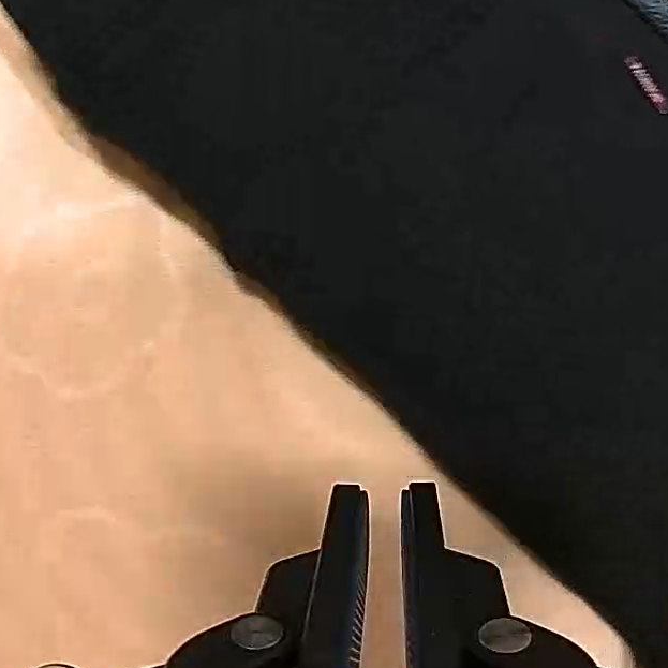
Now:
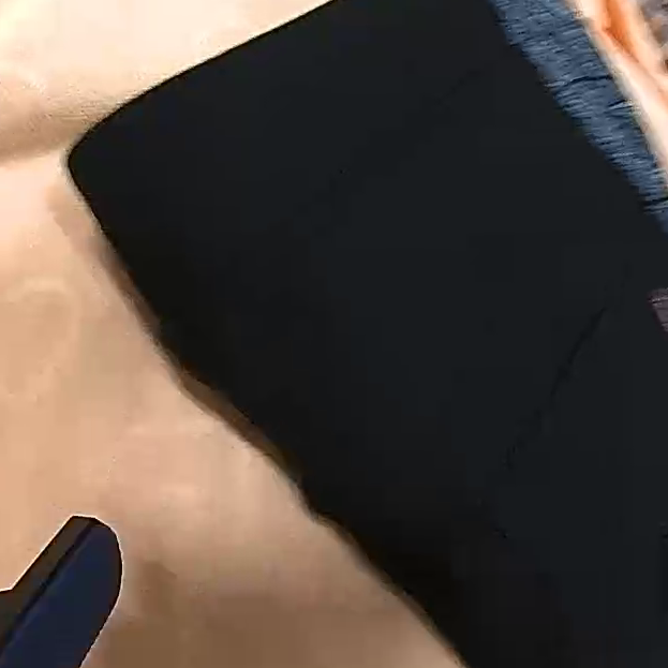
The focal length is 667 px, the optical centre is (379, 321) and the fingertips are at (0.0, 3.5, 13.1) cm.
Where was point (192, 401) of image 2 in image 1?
[113, 178]
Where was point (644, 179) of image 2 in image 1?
out of view
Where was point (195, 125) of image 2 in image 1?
out of view
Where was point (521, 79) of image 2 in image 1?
out of view
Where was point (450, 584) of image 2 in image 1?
[394, 354]
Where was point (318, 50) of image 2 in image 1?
out of view
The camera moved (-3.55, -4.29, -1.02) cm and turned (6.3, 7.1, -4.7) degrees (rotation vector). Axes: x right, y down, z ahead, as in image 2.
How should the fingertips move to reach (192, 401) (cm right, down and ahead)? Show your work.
Same point in image 1: (113, 178)
Lens distortion: too large to triangulate
Estimated depth ≈ 15.4 cm
Right of the camera ≈ -4.5 cm
Down from the camera ≈ 1.9 cm
From the fingertips = (right, down, depth) - fingertips = (-4.5, 1.9, 15.4) - (0.0, 3.5, 13.1) = (-4.5, -1.6, 2.3) cm
Would closing now pinch that exact spot? no
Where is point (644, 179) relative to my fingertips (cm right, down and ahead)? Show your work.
Same point in image 1: out of view, so can't triangulate
Estimated depth ≈ 19.9 cm
Right of the camera ≈ 8.5 cm
Down from the camera ≈ -4.6 cm
From the fingertips = (right, down, depth) - fingertips = (8.5, -4.6, 19.9) - (0.0, 3.5, 13.1) = (8.5, -8.1, 6.8) cm
Would closing now pinch that exact spot? no
